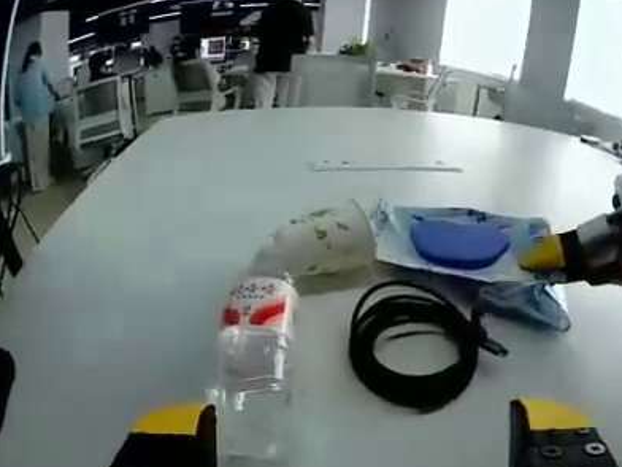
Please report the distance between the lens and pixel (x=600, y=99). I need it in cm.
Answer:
173.1 cm, roughly.
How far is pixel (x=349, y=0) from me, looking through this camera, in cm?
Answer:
I'd say 479.2 cm.
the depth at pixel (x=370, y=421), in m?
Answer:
That's 0.196 m.
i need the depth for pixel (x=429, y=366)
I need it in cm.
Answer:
That's 23.2 cm.
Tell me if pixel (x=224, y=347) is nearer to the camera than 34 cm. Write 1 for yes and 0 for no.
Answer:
1
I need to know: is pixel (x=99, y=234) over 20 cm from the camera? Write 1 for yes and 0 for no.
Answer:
1
